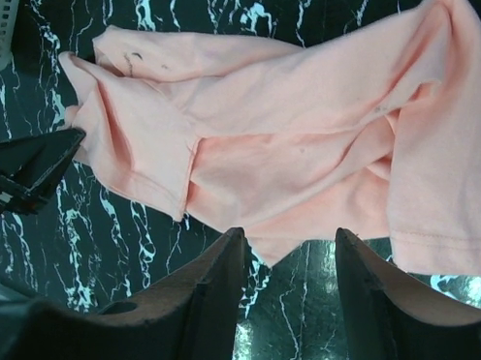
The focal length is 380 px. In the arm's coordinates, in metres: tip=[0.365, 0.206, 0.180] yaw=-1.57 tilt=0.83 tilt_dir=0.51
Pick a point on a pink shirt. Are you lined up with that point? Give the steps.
Pink shirt: pixel (298, 117)
Going straight down, the gripper lands at: (386, 184)
Gap right in the picture ~ -0.060 m
Gap up in the picture ~ 0.049 m
Picture right, in the arm's axes = (cos(yaw), sin(yaw)) = (cos(-1.57), sin(-1.57)) = (0.001, -1.000)
Picture up, in the arm's axes = (-sin(yaw), cos(yaw)) = (1.000, 0.001)
Move = gap right * picture right + gap up * picture up = -0.060 * (0.001, -1.000) + 0.049 * (1.000, 0.001) = (0.049, 0.060) m
New position = tip + move = (0.365, 0.206) + (0.049, 0.060) = (0.414, 0.266) m
Distance to move = sqrt(0.049**2 + 0.060**2) = 0.077 m
Lined up (within 0.02 m)? 0.077 >= 0.02, so no
